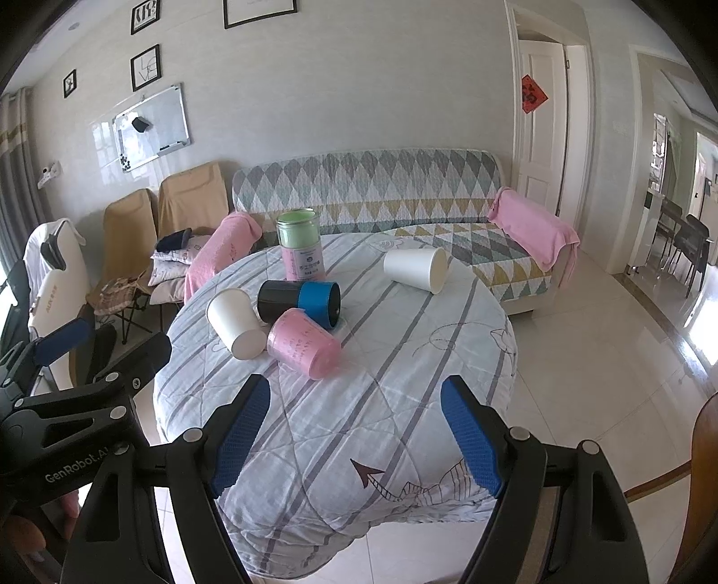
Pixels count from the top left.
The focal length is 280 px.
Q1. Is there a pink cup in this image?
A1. yes

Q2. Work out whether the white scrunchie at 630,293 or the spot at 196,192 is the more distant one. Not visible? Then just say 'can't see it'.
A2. can't see it

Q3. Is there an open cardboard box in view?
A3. no

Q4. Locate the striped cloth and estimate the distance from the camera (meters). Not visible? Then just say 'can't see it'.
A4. 404,359, 0.329 meters

